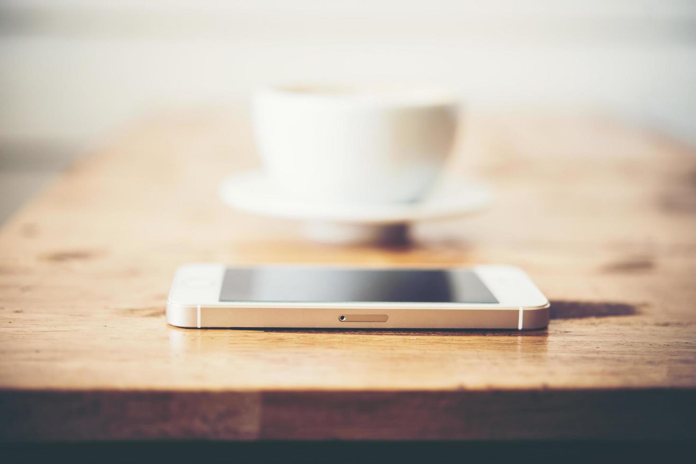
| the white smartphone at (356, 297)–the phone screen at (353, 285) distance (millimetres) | 15 |
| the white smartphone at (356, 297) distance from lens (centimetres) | 36.0 |
